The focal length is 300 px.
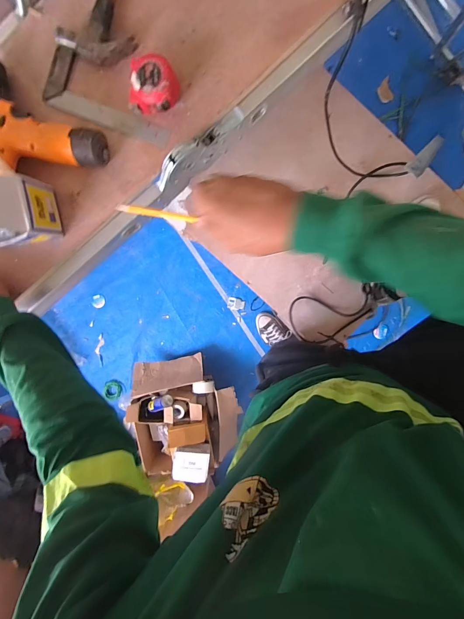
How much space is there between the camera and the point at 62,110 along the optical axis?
17.56 inches

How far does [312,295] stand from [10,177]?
2.238ft

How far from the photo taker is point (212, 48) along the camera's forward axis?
0.429 metres

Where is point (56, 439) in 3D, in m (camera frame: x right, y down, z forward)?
(-0.221, 0.164, 0.378)

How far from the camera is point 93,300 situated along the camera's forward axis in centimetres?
145.2

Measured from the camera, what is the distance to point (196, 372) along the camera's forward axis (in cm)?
135.8

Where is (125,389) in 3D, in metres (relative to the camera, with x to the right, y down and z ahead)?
(-0.533, 0.400, 1.498)

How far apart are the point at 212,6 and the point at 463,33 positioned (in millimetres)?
1329

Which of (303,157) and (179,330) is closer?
(303,157)

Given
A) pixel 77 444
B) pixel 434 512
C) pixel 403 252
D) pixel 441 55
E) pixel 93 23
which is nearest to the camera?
pixel 434 512

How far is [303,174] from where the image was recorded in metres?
0.788

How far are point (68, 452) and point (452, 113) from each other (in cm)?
173.6

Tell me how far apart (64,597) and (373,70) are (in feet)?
5.734

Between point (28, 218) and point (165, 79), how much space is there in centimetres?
26.0

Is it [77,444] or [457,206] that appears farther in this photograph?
[457,206]

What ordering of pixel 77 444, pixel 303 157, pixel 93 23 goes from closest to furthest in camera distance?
pixel 77 444
pixel 93 23
pixel 303 157

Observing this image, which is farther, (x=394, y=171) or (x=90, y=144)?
(x=394, y=171)

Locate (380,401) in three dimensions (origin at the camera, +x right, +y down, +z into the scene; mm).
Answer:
(183, 114, 370)

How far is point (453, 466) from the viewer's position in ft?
0.775

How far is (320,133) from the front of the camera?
2.457ft

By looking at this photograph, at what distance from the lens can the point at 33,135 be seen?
41.5 centimetres

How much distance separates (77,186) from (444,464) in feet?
1.873

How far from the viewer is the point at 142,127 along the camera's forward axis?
0.451 metres
